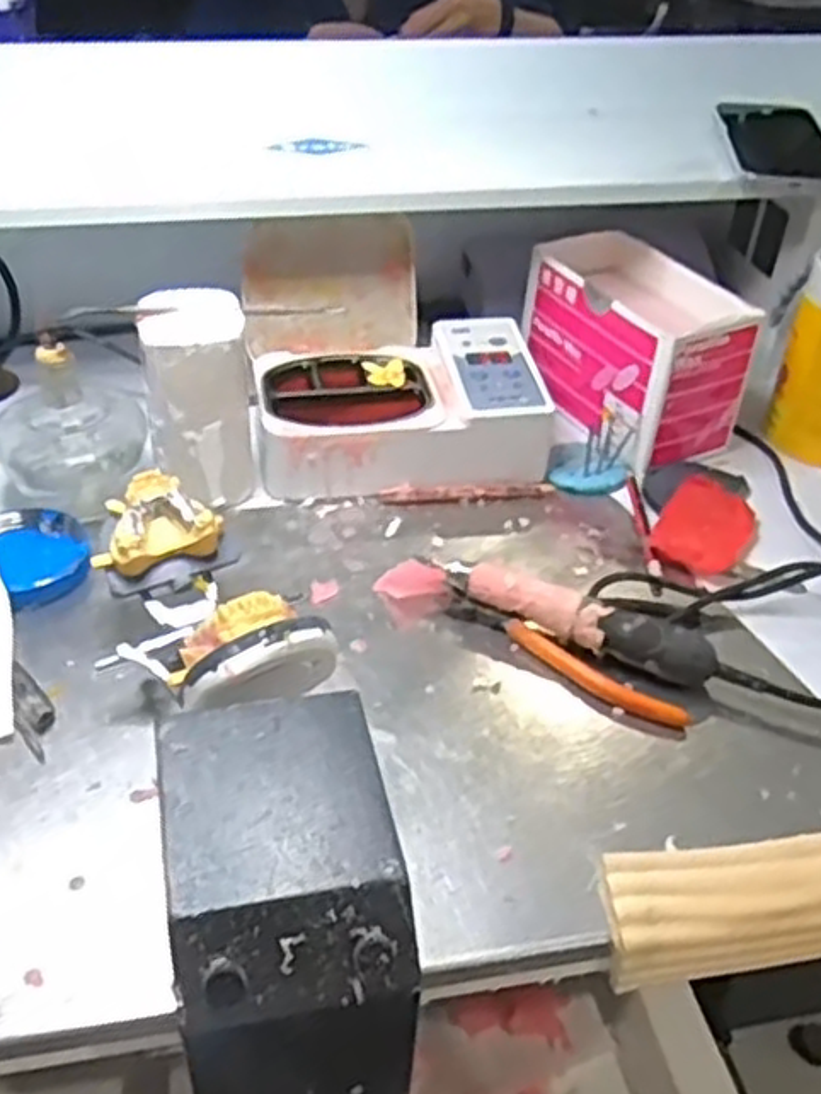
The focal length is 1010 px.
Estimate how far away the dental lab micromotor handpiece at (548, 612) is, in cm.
55.7
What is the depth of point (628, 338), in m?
0.68
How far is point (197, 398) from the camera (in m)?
0.59
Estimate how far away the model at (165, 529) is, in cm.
54.6
